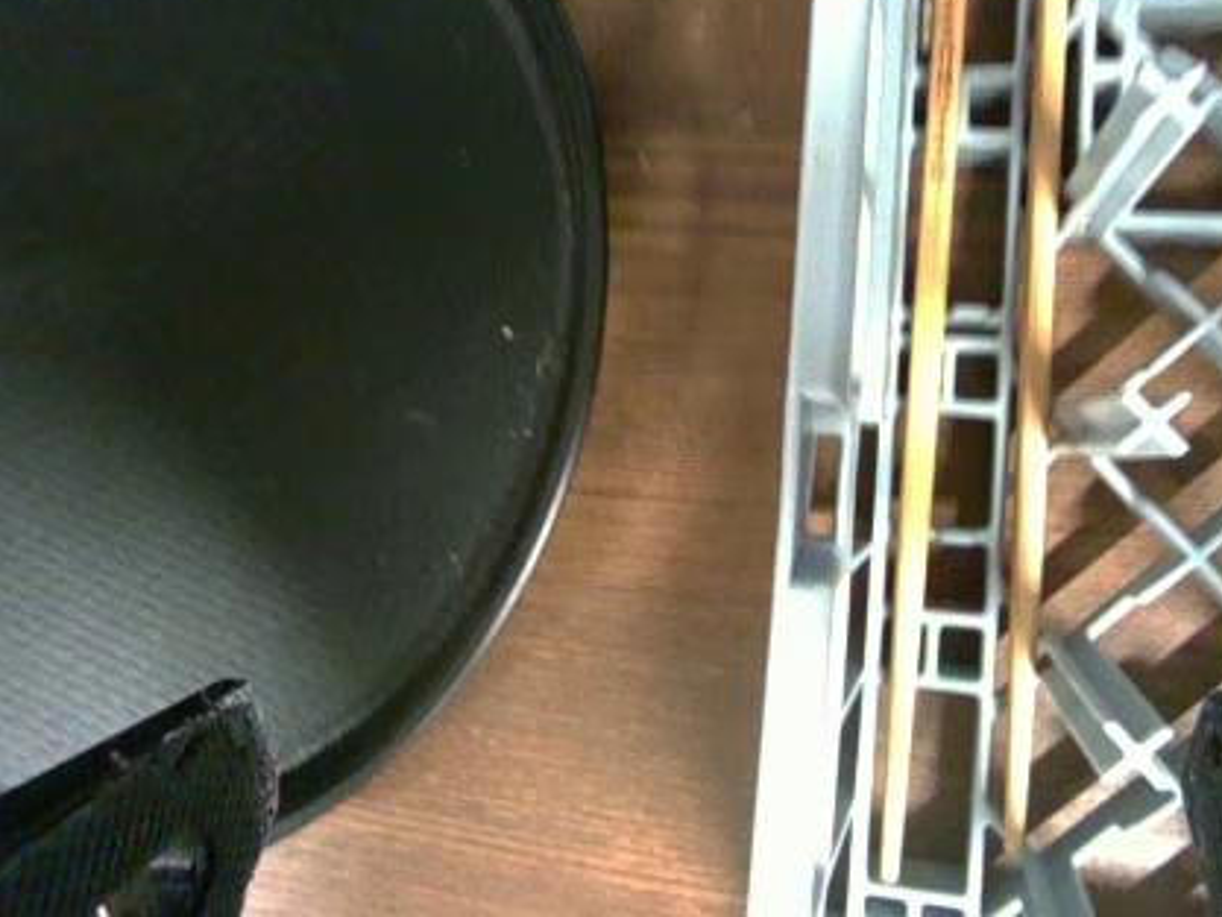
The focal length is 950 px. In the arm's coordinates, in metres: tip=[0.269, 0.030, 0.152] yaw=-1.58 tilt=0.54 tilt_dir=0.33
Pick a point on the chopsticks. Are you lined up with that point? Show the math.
Chopsticks: pixel (942, 303)
Where the gripper would land: (790, 629)
Error right in the image ≈ 0.027 m
Error up in the image ≈ 0.067 m
Image right, in the arm's axes = (cos(yaw), sin(yaw)) = (cos(-1.58), sin(-1.58)) = (-0.009, -1.000)
Image up, in the arm's axes = (-sin(yaw), cos(yaw)) = (1.000, -0.009)
Move = error right · image right + error up · image up = 0.027 · (-0.009, -1.000) + 0.067 · (1.000, -0.009) = (0.067, -0.028) m
Target = tip + move = (0.269, 0.030) + (0.067, -0.028) = (0.336, 0.002) m
Length of the move = √(0.067² + (-0.028)²) = 0.073 m
Lined up (within 0.02 m)? 0.073 ≥ 0.02, so no
